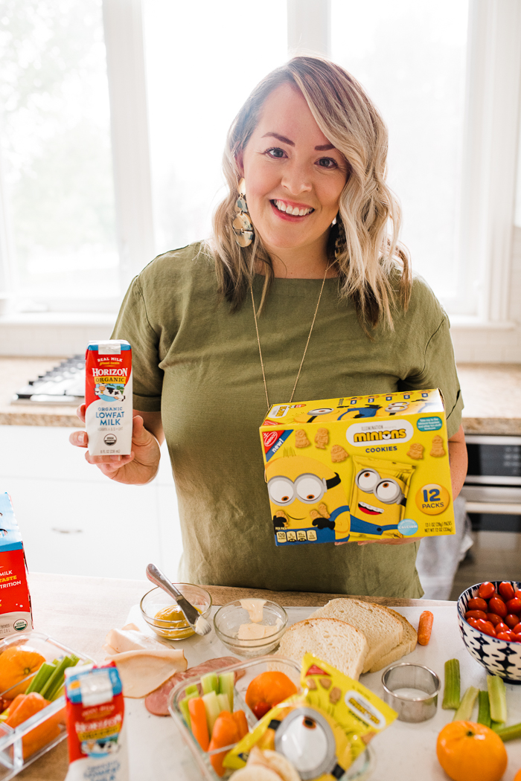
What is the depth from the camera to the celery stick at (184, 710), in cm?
73.3
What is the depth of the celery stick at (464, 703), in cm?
82.2
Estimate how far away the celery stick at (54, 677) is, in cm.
82.0
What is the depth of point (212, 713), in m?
0.727
